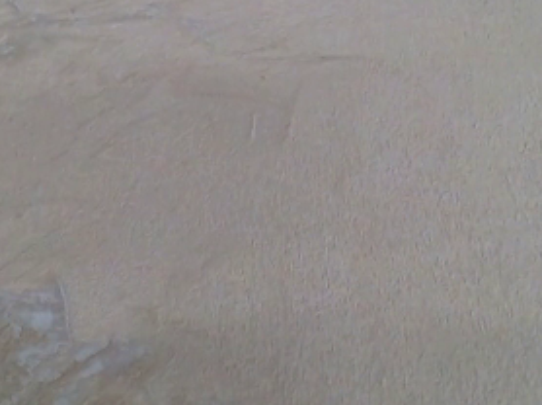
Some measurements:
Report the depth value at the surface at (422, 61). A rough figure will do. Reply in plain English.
22 centimetres.
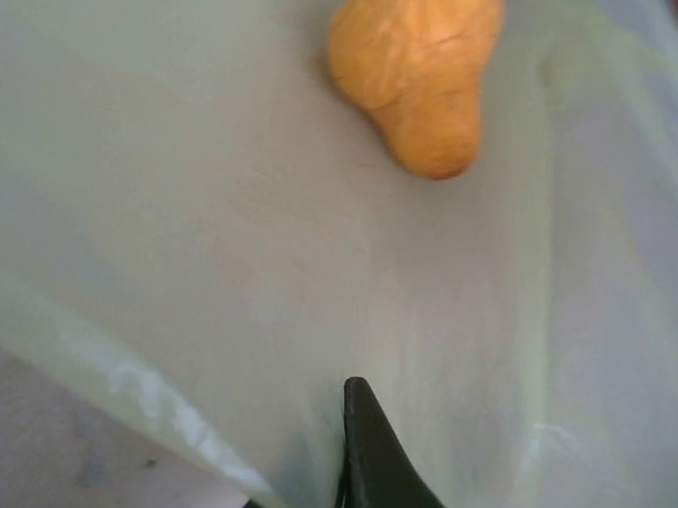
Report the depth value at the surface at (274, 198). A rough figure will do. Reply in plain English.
16 centimetres.
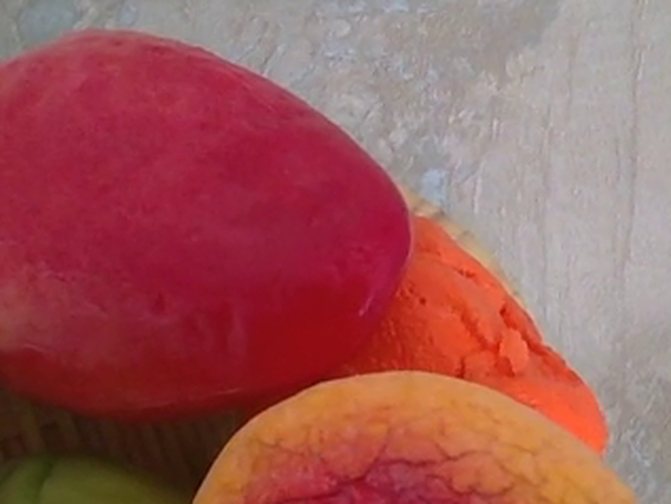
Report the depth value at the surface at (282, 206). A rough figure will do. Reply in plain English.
11 centimetres.
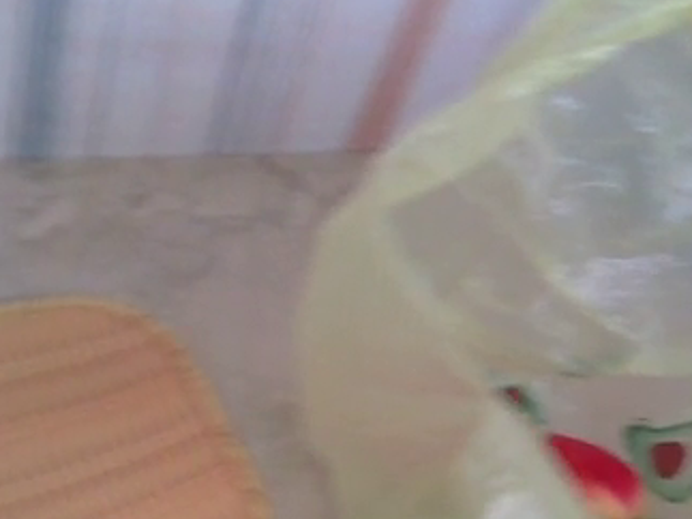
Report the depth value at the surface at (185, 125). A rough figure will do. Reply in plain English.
61 centimetres.
